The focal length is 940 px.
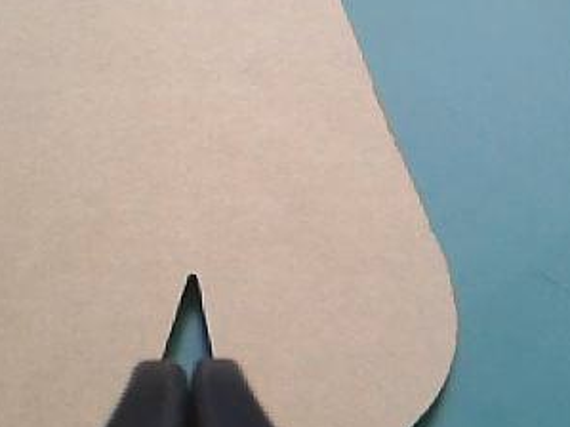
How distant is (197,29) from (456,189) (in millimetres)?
166

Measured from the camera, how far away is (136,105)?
439 millimetres

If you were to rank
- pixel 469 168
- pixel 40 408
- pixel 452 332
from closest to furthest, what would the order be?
1. pixel 40 408
2. pixel 452 332
3. pixel 469 168

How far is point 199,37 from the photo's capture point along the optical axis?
19.21 inches

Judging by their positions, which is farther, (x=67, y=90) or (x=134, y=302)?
(x=67, y=90)

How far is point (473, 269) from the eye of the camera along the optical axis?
0.382 meters

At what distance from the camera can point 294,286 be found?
363 millimetres

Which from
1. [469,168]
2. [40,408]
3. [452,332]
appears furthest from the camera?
[469,168]

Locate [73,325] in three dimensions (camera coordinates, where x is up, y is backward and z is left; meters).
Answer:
(-0.041, -0.339, 0.077)

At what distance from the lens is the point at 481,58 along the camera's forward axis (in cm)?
49.7

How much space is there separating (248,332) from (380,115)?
152mm

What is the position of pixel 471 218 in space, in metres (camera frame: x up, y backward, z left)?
(-0.002, -0.405, -0.077)

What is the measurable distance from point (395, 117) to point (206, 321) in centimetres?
15.9

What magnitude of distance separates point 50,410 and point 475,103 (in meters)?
0.259

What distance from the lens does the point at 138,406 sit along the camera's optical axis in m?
0.104

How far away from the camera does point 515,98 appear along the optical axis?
47.4cm

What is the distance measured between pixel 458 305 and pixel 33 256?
0.537ft

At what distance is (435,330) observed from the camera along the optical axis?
0.355 m

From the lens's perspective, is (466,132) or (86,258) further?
(466,132)

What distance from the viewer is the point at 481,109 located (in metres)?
0.463

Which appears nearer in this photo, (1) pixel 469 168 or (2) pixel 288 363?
(2) pixel 288 363

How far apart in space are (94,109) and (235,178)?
0.080 metres

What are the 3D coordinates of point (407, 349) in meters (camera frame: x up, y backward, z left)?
(-0.048, -0.347, -0.043)
